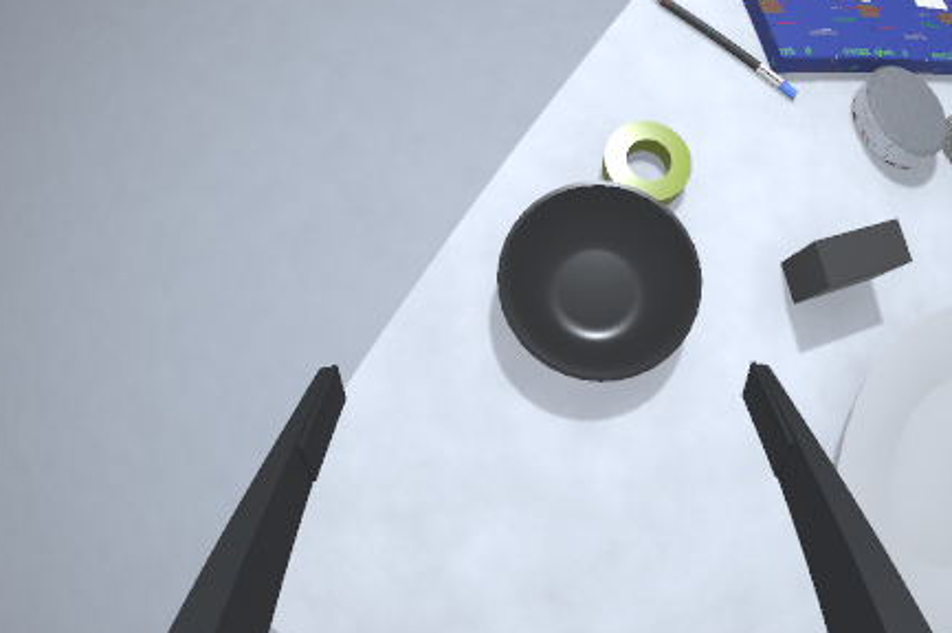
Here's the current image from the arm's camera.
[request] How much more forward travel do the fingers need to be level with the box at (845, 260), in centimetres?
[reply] 18.0 cm.
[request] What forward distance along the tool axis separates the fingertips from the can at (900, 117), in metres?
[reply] 0.279 m.
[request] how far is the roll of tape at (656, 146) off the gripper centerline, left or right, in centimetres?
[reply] Right 8.4 cm.
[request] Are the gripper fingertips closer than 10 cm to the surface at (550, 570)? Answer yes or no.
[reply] No.
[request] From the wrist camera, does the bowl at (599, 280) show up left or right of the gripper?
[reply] Right.
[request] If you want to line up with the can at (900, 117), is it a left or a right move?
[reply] Right.
